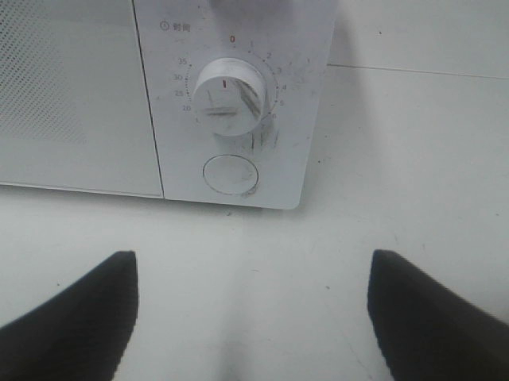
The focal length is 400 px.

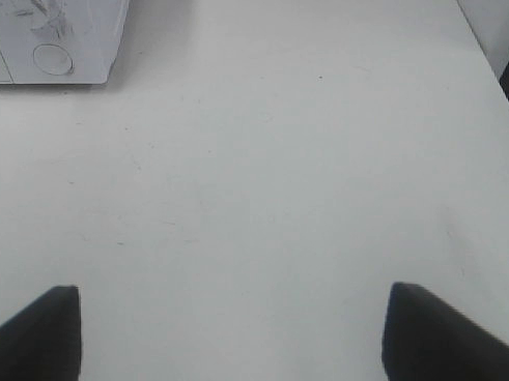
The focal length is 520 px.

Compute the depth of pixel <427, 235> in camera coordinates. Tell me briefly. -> The camera is 42.7 cm from pixel <427, 235>.
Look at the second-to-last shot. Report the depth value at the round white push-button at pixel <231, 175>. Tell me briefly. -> About 25.5 cm from the camera.
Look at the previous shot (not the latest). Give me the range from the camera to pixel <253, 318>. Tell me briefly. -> The depth is 23.4 cm.
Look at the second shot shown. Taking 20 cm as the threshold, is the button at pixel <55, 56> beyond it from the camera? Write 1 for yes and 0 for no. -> 1
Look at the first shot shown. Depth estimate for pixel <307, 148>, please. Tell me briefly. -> Approximately 23.6 cm.
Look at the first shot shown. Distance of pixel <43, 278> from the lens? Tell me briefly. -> Somewhere near 24.6 cm.
